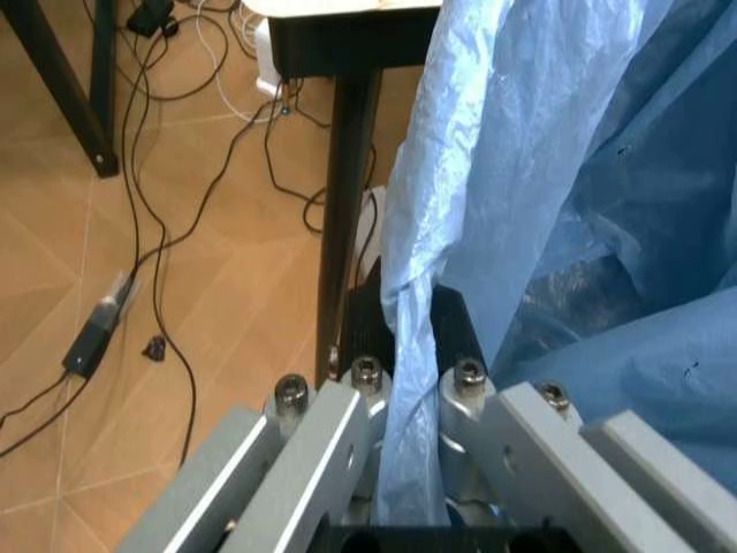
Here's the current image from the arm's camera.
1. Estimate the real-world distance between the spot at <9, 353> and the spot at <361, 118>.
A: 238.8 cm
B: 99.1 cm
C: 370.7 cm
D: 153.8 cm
B
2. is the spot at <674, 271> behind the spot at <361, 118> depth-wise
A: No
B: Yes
A
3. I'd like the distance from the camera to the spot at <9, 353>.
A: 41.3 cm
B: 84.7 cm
B
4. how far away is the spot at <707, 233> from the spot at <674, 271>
1.9 cm
